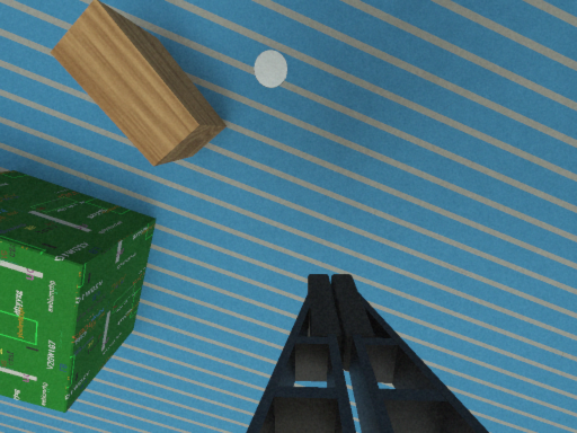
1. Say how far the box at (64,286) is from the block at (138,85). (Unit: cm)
11.1
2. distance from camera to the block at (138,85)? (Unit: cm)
12.5
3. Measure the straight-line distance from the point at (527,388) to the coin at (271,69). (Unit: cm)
35.6
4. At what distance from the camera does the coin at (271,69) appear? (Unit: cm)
16.6
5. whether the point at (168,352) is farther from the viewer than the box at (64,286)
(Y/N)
Y
